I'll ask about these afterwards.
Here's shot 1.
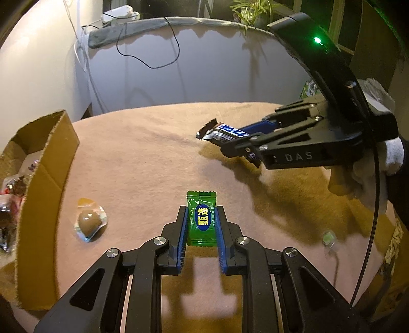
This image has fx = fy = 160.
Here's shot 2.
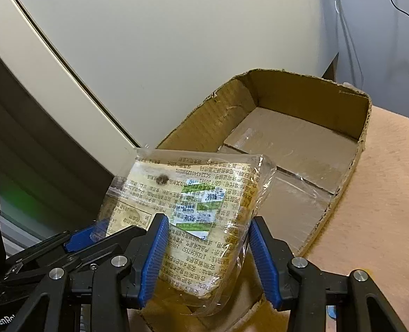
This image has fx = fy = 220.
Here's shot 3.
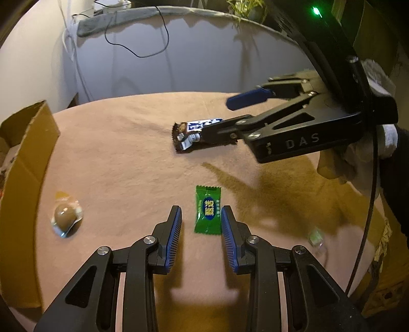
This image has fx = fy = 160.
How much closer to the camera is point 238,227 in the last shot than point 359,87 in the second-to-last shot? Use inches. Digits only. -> 17.7
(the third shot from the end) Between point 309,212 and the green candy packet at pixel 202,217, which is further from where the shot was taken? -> point 309,212
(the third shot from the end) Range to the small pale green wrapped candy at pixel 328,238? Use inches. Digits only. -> 5.0
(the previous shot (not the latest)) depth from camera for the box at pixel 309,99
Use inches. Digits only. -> 8.3
